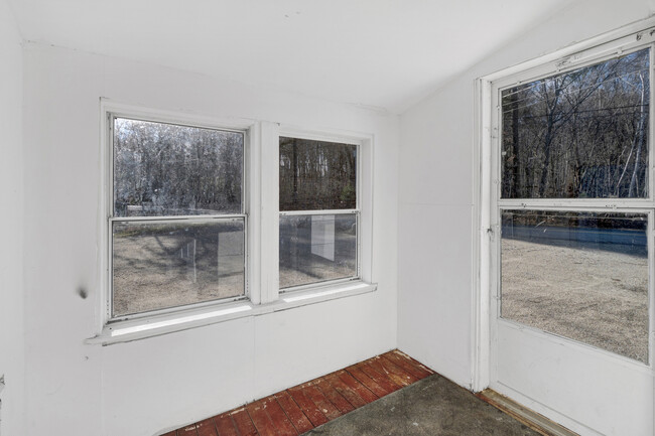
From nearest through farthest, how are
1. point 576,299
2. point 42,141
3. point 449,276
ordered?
point 42,141 < point 576,299 < point 449,276

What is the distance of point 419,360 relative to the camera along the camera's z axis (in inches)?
110

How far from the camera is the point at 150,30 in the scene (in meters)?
1.63

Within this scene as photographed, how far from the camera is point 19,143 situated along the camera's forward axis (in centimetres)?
156

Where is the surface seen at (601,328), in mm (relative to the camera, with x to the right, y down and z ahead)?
(1585, 642, 1842)

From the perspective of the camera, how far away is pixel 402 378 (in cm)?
256

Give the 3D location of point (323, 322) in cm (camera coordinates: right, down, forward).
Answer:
(-3, 85, 259)

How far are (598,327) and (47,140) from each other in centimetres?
322

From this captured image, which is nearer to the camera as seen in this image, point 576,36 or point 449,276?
point 576,36

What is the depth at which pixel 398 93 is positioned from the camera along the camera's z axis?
2.56 metres

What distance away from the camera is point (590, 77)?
6.12 ft

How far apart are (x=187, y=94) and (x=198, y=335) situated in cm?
156

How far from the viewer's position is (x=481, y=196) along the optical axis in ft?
7.64

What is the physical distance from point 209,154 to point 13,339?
4.59 feet

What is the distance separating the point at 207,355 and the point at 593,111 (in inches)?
111

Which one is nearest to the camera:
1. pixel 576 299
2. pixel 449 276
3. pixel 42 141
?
pixel 42 141

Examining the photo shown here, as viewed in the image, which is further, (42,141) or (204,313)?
(204,313)

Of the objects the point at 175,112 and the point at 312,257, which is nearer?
the point at 175,112

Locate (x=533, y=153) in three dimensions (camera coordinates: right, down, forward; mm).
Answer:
(1390, -435, 2145)

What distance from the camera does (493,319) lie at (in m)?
2.37

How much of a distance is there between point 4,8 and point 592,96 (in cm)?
296

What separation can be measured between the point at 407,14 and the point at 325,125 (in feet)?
3.33

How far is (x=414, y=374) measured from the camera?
2615 mm
